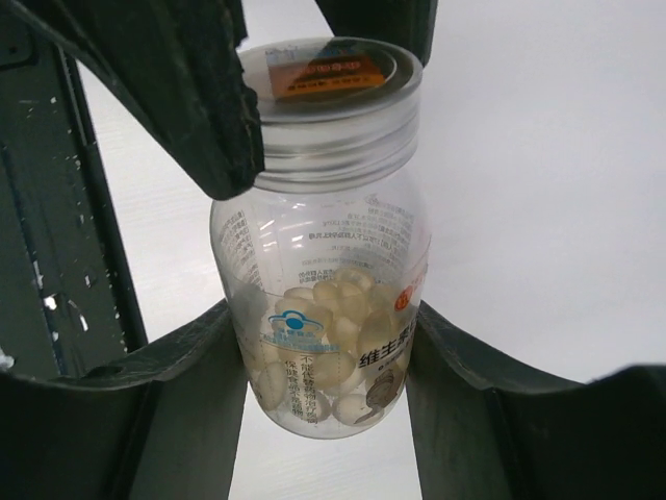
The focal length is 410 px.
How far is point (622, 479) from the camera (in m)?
0.037
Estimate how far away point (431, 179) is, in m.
0.367
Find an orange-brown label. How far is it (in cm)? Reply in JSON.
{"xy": [343, 72], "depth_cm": 7.8}
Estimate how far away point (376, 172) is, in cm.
7.7
